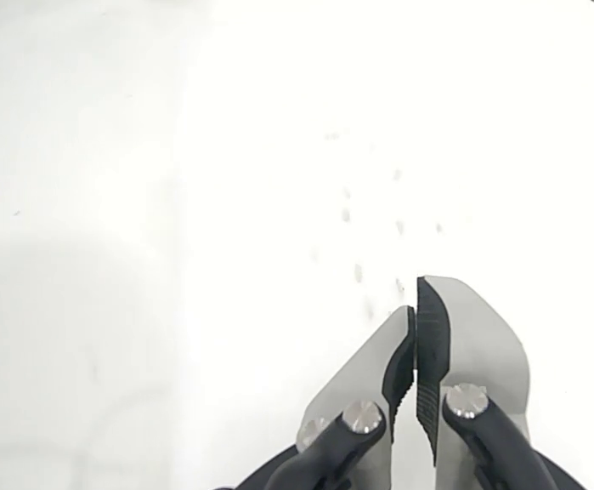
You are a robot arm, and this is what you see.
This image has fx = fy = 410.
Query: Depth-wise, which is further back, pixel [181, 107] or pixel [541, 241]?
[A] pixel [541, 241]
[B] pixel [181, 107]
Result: [B]
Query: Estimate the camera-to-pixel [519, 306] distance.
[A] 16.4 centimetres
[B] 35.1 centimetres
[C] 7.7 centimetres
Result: [A]
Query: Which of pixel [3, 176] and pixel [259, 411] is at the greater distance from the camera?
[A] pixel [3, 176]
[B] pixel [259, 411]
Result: [A]
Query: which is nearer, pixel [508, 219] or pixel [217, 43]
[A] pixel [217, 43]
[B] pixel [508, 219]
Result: [B]
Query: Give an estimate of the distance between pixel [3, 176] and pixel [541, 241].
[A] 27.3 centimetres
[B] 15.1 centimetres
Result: [A]
